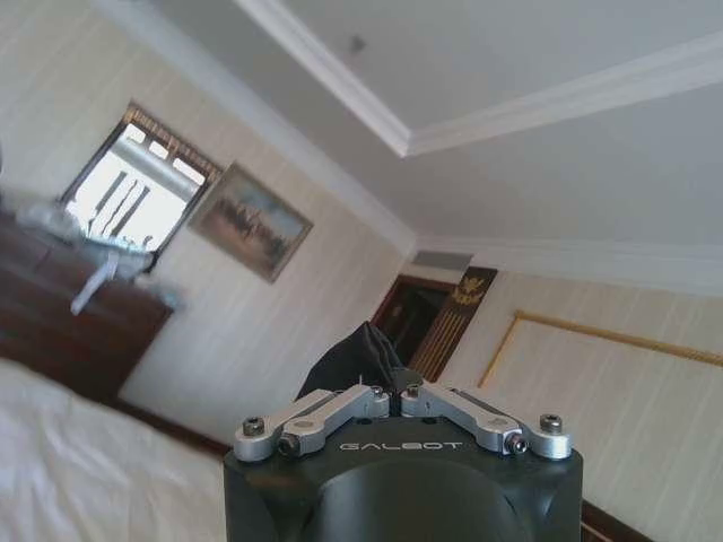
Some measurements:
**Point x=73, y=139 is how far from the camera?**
Around 2932 millimetres.

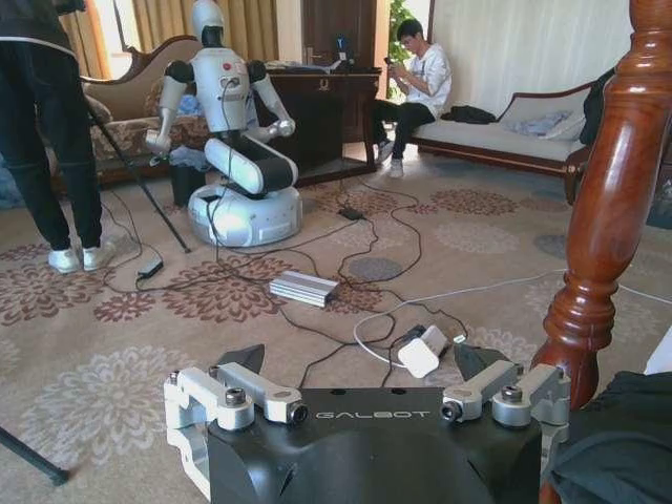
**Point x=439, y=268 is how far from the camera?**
Around 1907 millimetres.

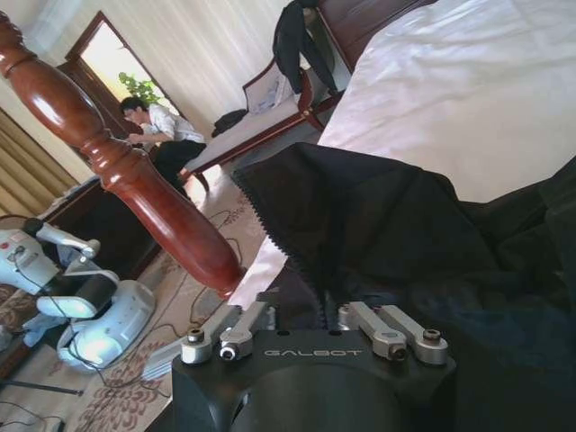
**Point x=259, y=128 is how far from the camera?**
Around 3161 millimetres.

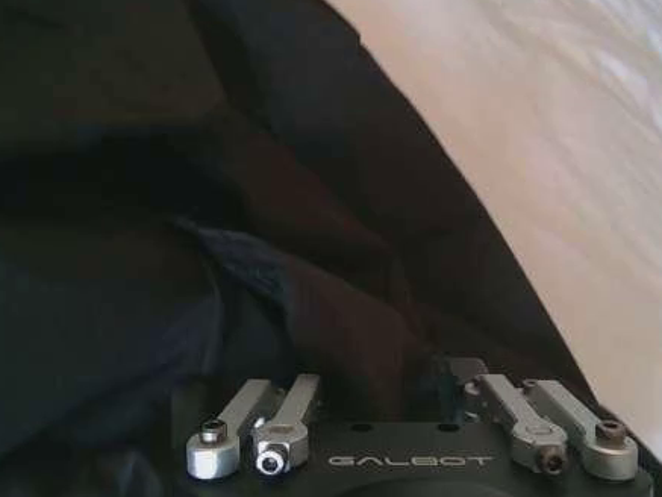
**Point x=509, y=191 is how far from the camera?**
Around 449 millimetres.

